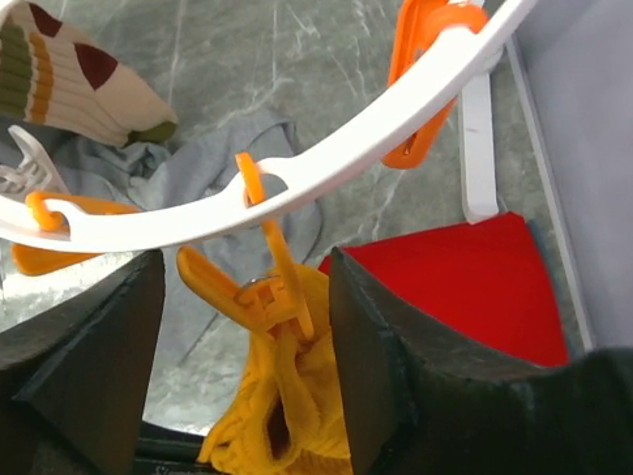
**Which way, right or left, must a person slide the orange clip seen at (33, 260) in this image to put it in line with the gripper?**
right

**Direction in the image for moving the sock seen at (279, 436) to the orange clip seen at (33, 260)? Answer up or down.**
up

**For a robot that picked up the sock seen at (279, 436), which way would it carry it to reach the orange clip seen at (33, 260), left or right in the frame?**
left

